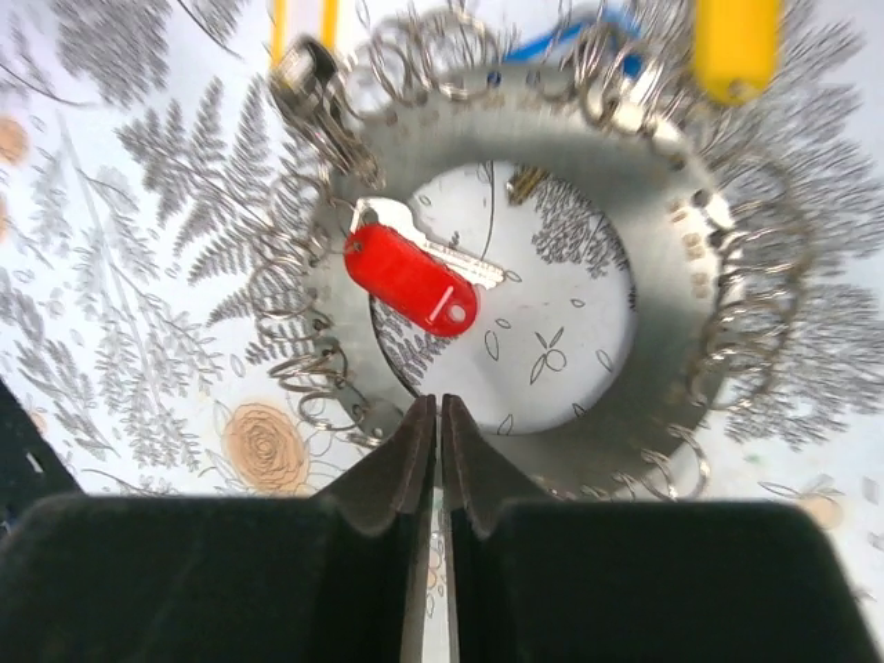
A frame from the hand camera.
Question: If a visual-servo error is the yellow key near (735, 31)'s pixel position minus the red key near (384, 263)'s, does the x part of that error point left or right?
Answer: right

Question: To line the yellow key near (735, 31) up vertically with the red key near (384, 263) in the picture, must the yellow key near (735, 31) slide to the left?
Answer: yes

